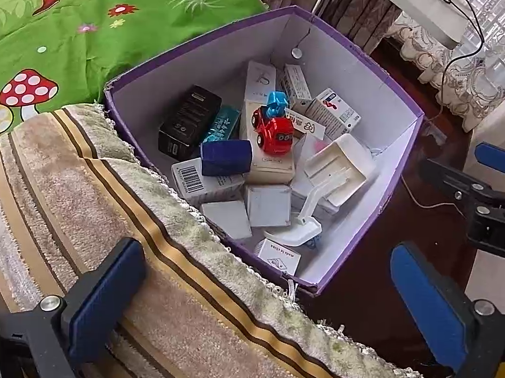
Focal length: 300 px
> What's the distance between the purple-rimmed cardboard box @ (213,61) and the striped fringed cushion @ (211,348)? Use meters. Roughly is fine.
0.31
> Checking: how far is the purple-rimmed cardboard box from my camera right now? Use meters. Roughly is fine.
0.34
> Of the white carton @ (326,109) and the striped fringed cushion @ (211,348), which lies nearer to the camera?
striped fringed cushion
